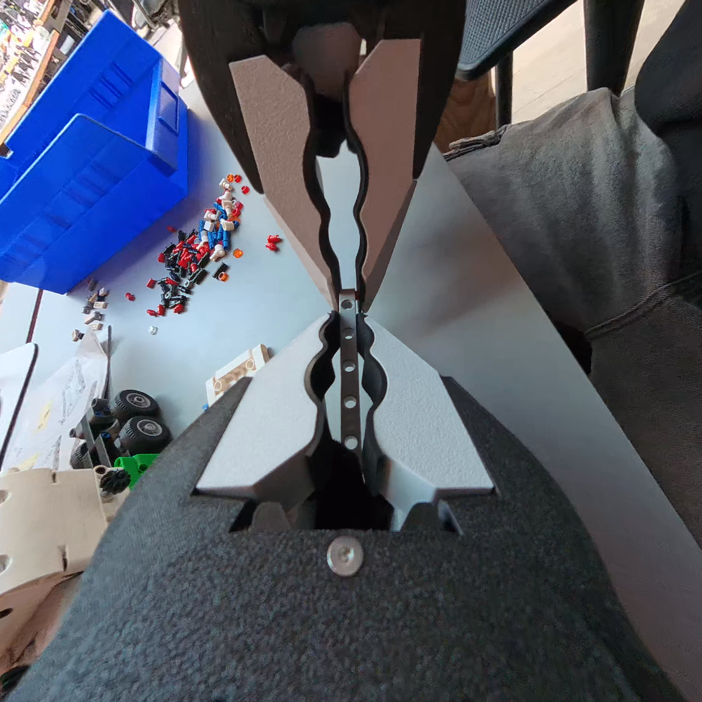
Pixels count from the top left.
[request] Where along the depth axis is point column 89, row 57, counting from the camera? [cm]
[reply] about 35.4 centimetres
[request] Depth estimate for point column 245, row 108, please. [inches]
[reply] about 4.2 inches
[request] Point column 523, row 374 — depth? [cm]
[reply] about 13.5 centimetres
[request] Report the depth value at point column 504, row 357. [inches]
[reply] about 5.5 inches
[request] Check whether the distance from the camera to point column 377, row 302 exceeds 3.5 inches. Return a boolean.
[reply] true
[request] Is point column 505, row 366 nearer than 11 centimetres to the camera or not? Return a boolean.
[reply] false
